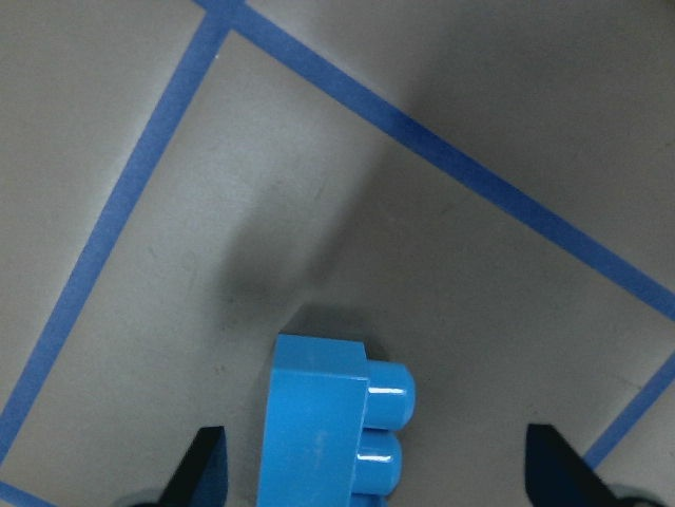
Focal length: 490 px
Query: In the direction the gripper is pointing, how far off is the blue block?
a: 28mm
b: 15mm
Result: b: 15mm
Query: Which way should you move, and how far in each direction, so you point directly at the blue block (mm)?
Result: 14mm left, then 4mm up.
